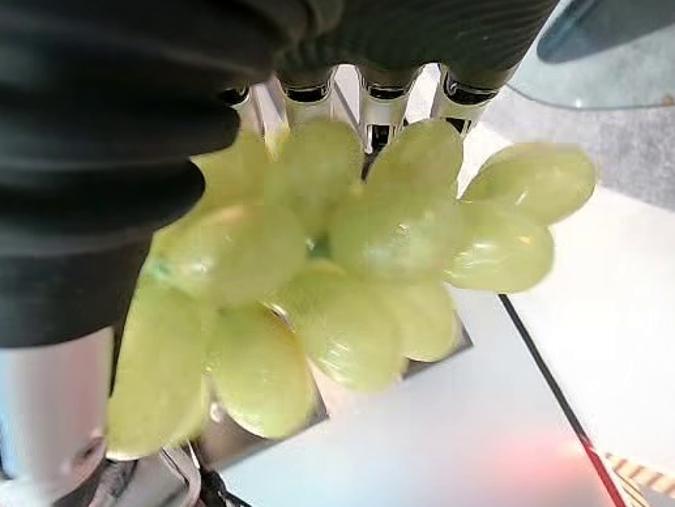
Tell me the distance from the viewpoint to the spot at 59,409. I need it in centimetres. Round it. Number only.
6
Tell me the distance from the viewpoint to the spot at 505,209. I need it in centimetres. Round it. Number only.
10
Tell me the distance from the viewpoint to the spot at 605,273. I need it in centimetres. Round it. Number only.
111
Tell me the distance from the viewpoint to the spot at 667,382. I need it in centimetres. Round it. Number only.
105
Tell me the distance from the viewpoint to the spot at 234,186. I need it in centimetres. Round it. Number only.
11
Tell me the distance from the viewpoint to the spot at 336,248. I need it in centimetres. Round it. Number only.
11
